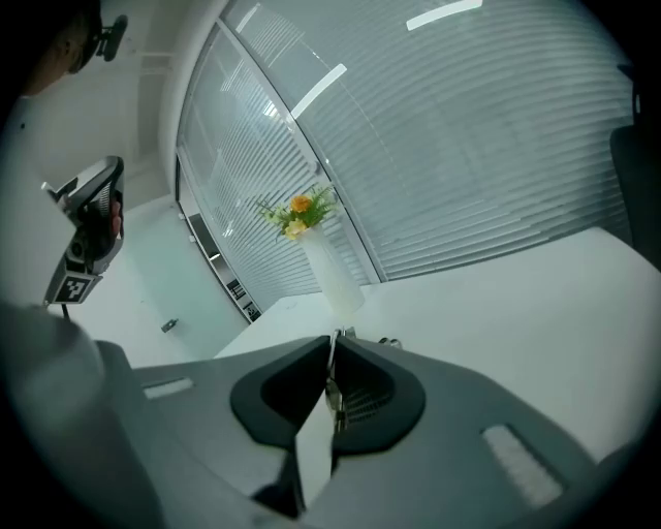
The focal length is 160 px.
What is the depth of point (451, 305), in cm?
24.5
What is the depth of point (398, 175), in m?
0.317
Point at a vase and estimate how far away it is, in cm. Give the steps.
Pixel: (341, 289)
Opposite edges: (317, 278), (344, 263)
Size in the image = √((344 − 317)² + (278 − 263)²) = 31 px
Actual size ≈ 7.7 cm
Distance from the camera = focal length × actual size ÷ size in the image = 160 × 7.7 ÷ 31 = 39.7 cm
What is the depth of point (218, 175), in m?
0.696
